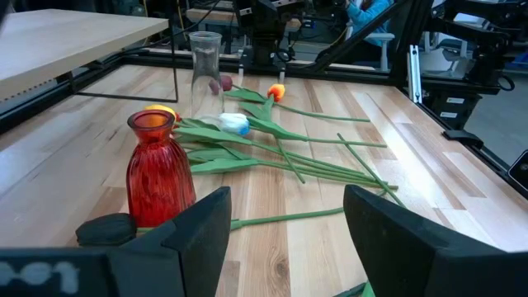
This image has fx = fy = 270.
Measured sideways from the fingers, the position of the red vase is 10.3 centimetres to the left.
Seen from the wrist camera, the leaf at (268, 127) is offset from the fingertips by 0.7 centimetres to the left.
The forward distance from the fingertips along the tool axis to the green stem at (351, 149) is 28.7 centimetres.
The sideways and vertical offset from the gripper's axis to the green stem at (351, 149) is 11.9 centimetres to the right and 8.2 centimetres down.
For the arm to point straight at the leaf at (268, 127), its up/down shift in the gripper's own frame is 4.6 centimetres down.
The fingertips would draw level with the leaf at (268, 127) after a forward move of 28.5 centimetres.
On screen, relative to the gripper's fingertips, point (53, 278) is lower.
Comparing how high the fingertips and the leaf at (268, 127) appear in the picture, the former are lower.
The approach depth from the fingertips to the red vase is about 11.1 centimetres.
